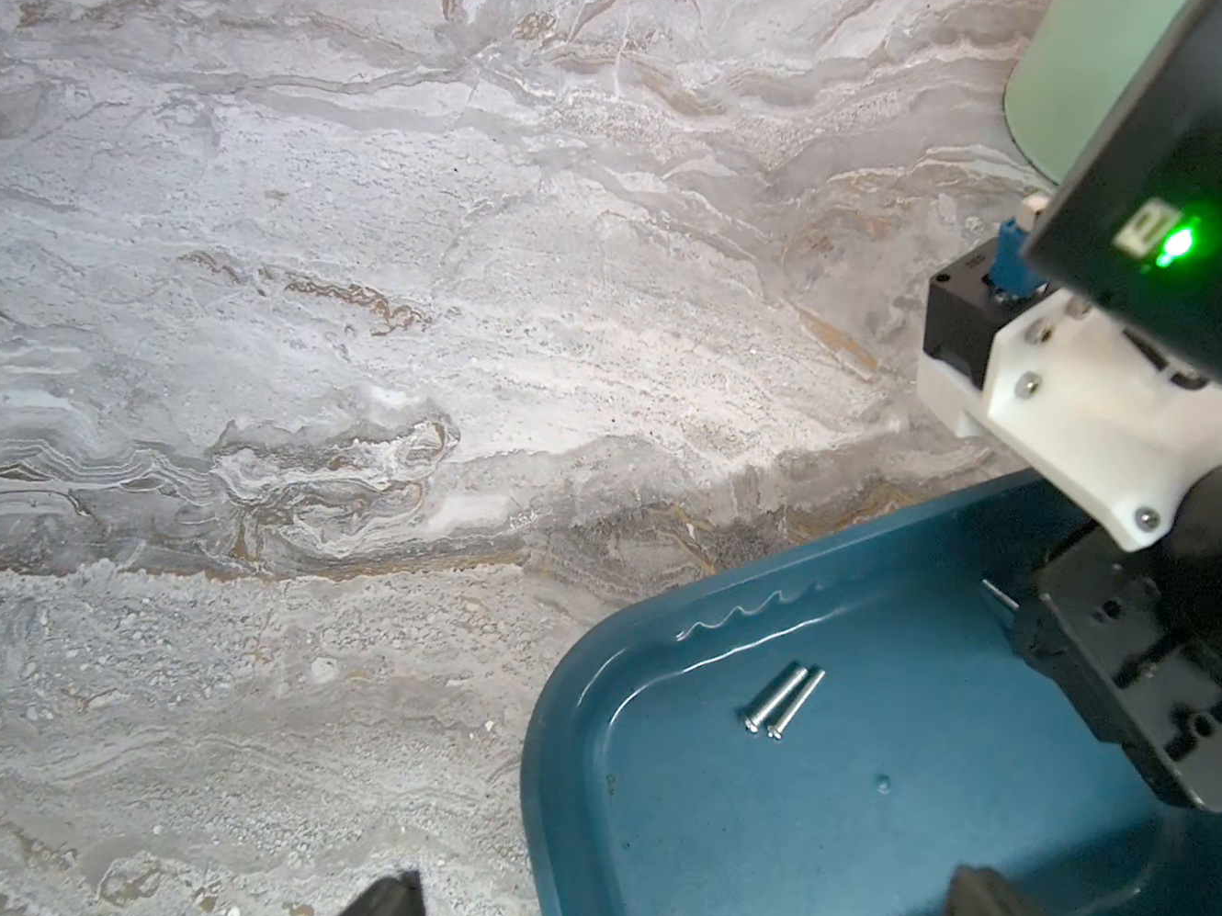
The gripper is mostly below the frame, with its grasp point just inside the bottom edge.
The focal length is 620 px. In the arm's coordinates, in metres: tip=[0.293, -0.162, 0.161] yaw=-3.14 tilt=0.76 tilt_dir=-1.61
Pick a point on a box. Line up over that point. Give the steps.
Box: at (868, 809)
Where the gripper would land: (669, 804)
Error right in the image ≈ 0.077 m
Error up in the image ≈ -0.002 m
Image right, in the arm's axes = (cos(yaw), sin(yaw)) = (cos(-3.14), sin(-3.14)) = (-1.000, -0.002)
Image up, in the arm's axes = (-sin(yaw), cos(yaw)) = (0.002, -1.000)
Move = error right × image right + error up × image up = 0.077 × (-1.000, -0.002) + (-0.002) × (0.002, -1.000) = (-0.077, 0.002) m
Goal = tip + move = (0.293, -0.162) + (-0.077, 0.002) = (0.216, -0.160) m
Distance to move = √((-0.077)² + 0.002²) = 0.077 m
Lined up to begin with (within 0.02 m)? 0.077 ≥ 0.02, so no
